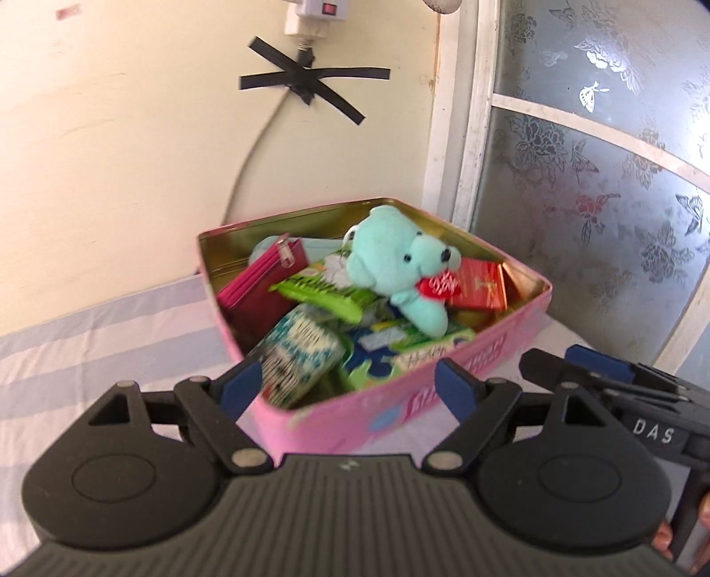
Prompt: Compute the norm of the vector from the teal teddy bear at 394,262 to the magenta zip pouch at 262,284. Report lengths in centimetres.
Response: 11.6

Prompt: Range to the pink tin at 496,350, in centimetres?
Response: 26.0

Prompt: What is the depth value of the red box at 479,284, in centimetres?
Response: 33.0

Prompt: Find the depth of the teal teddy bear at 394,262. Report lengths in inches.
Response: 10.1

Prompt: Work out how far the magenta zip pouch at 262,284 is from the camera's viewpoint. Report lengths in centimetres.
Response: 28.4

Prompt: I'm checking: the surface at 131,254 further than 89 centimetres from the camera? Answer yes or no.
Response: No.

